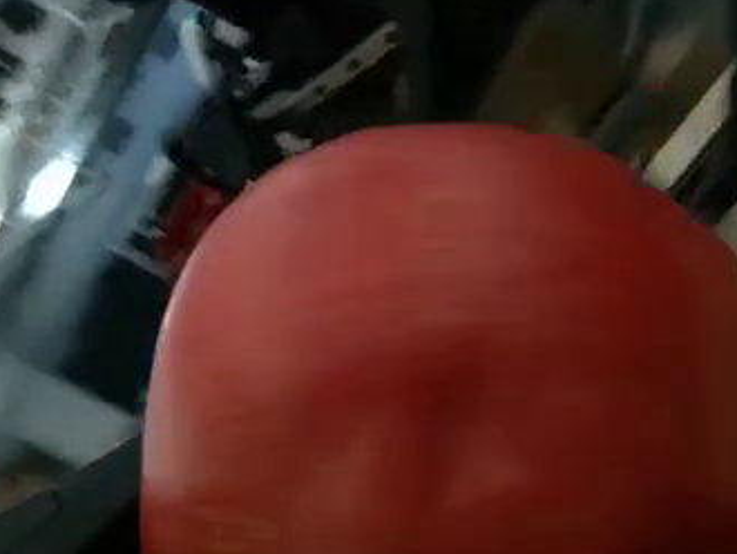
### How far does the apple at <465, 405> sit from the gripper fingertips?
4.8 centimeters

